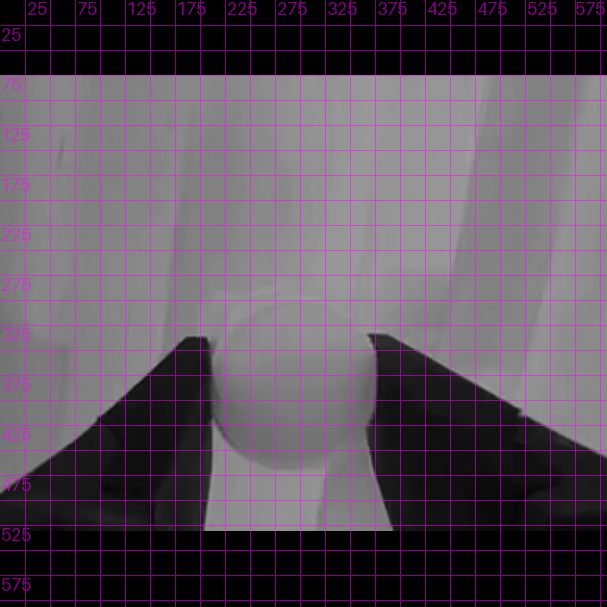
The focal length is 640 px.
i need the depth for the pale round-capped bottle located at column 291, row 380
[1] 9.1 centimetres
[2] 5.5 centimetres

1

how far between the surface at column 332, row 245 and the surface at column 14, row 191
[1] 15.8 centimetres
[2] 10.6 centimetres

1

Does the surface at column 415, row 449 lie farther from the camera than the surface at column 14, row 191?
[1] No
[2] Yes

1

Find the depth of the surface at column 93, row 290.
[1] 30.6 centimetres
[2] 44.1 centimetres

1

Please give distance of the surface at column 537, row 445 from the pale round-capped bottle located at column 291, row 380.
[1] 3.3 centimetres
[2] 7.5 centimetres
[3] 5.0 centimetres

1

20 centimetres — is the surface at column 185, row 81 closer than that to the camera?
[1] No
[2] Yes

1

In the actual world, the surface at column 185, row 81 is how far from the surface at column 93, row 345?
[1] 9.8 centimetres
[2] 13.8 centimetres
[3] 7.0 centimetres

2

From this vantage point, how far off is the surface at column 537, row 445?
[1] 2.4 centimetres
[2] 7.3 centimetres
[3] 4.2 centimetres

2

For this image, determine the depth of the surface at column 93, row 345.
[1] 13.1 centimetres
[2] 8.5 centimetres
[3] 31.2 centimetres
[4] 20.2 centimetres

3

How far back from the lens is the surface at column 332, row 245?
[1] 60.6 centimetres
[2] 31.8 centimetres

2

